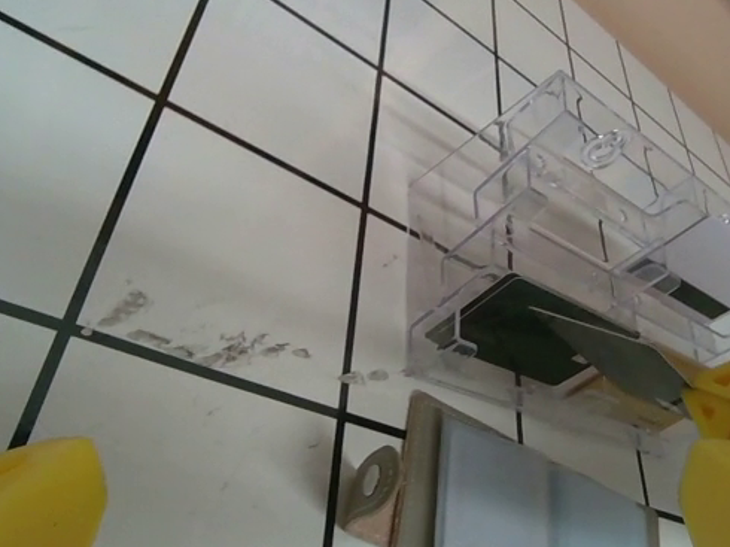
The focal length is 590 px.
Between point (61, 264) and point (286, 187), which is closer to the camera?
point (61, 264)

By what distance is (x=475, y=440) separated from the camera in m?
0.246

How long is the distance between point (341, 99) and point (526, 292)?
13.8cm

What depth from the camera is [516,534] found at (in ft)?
0.778

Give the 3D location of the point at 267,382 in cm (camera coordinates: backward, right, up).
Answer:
(-21.0, -3.4, -3.8)

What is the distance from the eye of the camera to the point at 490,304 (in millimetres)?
244

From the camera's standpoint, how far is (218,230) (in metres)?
0.222

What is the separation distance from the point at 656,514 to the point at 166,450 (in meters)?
0.265

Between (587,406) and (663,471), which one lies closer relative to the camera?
(587,406)

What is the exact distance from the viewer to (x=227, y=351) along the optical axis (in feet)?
0.673

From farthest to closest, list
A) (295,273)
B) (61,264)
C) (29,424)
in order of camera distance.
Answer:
1. (295,273)
2. (61,264)
3. (29,424)

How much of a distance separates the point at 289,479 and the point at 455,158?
207mm

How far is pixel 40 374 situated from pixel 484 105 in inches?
12.22

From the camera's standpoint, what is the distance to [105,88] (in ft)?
0.714

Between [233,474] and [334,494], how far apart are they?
0.125 ft

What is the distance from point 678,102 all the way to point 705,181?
0.398 feet

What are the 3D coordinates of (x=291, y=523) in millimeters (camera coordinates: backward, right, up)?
(-194, -24, -81)

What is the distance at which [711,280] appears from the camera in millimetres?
306

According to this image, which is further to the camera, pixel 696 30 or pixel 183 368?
pixel 696 30

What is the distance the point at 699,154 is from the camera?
63.6 cm

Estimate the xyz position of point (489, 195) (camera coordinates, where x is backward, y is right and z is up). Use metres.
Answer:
(-0.342, 0.073, 0.046)

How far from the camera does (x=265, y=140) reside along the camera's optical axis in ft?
0.837

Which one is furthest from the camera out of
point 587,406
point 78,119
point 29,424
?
point 587,406
